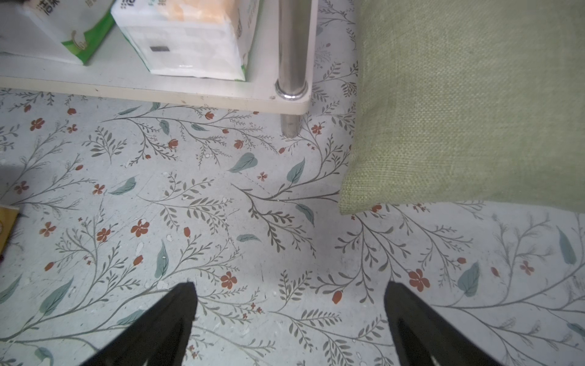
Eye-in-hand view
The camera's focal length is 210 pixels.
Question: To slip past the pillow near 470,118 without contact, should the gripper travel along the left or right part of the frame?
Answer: left

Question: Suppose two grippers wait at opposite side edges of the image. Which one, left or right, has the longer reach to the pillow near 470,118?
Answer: left

